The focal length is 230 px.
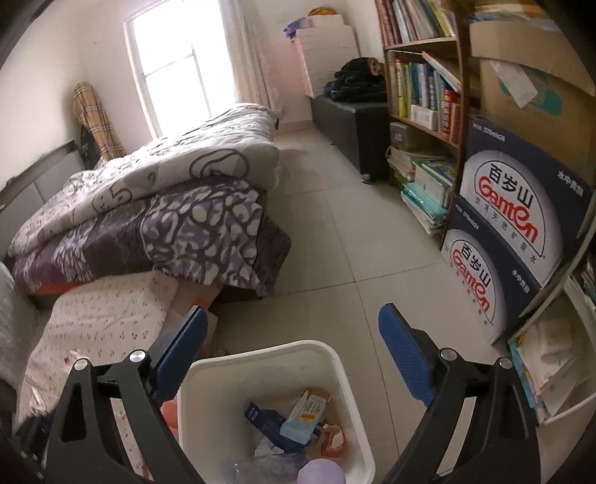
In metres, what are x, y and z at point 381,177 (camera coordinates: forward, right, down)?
(1.090, 0.454, -0.356)

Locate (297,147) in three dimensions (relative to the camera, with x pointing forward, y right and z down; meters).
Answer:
(1.717, 0.032, -0.787)

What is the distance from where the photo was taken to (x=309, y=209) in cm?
101.0

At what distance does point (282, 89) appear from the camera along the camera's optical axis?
1.894 meters

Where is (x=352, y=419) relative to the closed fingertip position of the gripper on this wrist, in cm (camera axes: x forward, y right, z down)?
(6.8, 6.5, 15.6)

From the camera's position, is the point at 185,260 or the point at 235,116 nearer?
the point at 185,260

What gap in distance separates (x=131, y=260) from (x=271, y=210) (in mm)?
686

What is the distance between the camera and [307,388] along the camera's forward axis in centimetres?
37.7

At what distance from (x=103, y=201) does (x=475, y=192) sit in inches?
42.94

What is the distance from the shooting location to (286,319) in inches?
24.23

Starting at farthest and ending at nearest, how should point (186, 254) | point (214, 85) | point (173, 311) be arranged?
point (214, 85) → point (186, 254) → point (173, 311)

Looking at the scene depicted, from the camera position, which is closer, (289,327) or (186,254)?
(186,254)

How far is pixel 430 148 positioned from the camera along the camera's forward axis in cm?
78.3

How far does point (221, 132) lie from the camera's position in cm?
87.2

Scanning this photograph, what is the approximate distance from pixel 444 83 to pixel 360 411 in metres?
0.885

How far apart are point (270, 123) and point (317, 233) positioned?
72.1 centimetres

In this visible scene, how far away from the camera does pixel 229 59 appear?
5.304 ft

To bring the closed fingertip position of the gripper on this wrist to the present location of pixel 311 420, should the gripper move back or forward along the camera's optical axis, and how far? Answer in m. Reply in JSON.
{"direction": "forward", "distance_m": 0.196}

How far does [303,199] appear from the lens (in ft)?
3.548

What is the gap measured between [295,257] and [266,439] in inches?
22.80

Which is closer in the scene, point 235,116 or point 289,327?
point 289,327

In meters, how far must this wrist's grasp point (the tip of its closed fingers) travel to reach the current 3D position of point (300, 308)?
0.527

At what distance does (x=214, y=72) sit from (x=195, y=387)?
260.9cm

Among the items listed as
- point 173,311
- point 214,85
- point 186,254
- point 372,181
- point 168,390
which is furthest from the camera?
point 214,85

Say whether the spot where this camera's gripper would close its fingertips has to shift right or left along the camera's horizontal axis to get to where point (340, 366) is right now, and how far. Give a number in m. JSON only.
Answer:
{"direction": "right", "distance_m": 0.056}

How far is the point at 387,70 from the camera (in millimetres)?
681

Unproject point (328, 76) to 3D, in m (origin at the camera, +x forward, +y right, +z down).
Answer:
(1.439, 0.279, -1.343)
